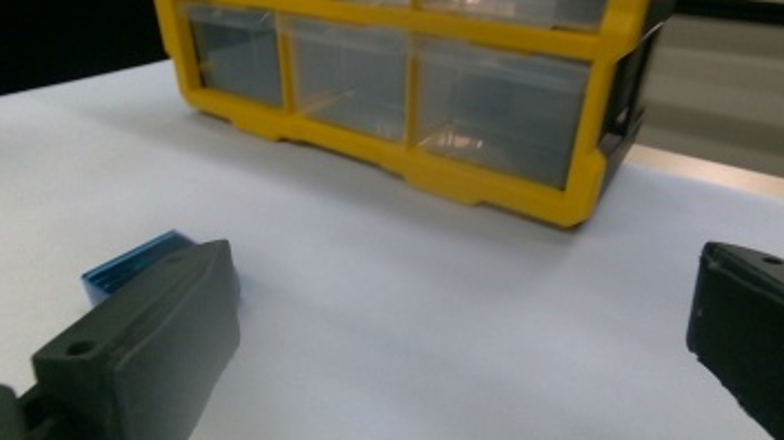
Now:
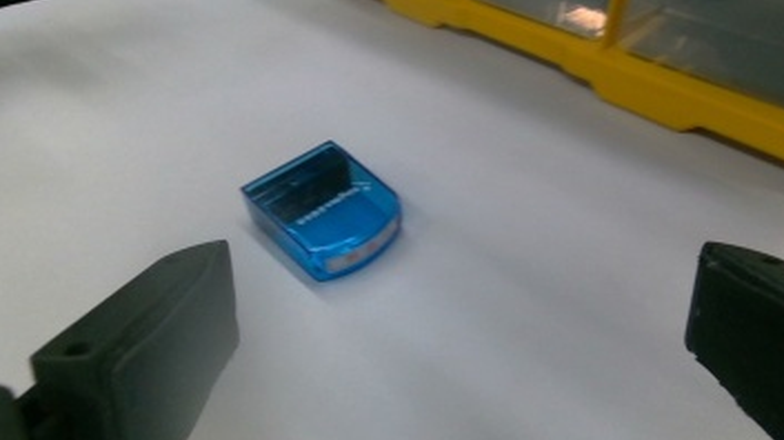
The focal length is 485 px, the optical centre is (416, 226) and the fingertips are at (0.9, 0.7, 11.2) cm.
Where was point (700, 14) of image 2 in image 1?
[480, 123]
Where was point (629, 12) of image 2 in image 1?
[423, 121]
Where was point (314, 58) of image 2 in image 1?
[162, 169]
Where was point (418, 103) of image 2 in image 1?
[259, 199]
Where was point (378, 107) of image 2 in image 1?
[222, 205]
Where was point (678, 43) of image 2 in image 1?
[464, 143]
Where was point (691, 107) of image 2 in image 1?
[475, 187]
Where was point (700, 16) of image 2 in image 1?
[480, 125]
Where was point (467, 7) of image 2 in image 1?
[301, 123]
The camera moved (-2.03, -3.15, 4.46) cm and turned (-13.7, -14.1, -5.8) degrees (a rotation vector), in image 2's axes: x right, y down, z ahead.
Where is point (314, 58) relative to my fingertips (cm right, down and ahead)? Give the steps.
In image 1: (162, 169)
Lens distortion: small
Without the rotation = (162, 169) rotated by (13.7, 14.1, 5.8) degrees = (301, 37)
Parallax in y = 37 − 58 = -21 px
Pixels from centre = 37 − 226 = -189 px
Depth = (focal length × move down − pixels from centre × move ahead) / parallax = (485 × (-3.15) − (-189) × 4.46) / (-21) = (-1527.75 − (-842.94)) / (-21) = -684.81 / (-21) = 32.6 cm
Right of the camera = (x − centre x) × depth / focal length = (314 − 416) × 32.6 / 485 = -6.9 cm
Down from the camera = (y − centre y) × depth / focal length = (58 − 226) × 32.6 / 485 = -11.3 cm
From the fingertips = (right, down, depth) − fingertips = (-6.9, -11.3, 32.6) − (0.9, 0.7, 11.2) = (-7.8, -12.0, 21.4) cm
If I closed now, would that point be between the fingertips? no
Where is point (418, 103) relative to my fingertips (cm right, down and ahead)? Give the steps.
In image 1: (259, 199)
Lens distortion: small
Without the rotation = (259, 199) rotated by (13.7, 14.1, 5.8) degrees = (389, 73)
Parallax in y = 73 − 103 = -30 px
Pixels from centre = 73 − 226 = -153 px
Depth = (focal length × move down − pixels from centre × move ahead) / parallax = (485 × (-3.15) − (-153) × 4.46) / (-30) = (-1527.75 − (-682.38)) / (-30) = -845.37 / (-30) = 28.2 cm
Right of the camera = (x − centre x) × depth / focal length = (418 − 416) × 28.2 / 485 = 0.1 cm
Down from the camera = (y − centre y) × depth / focal length = (103 − 226) × 28.2 / 485 = -7.2 cm
From the fingertips = (right, down, depth) − fingertips = (0.1, -7.2, 28.2) − (0.9, 0.7, 11.2) = (-0.8, -7.9, 17.0) cm
If I closed now, would that point be between the fingertips? no
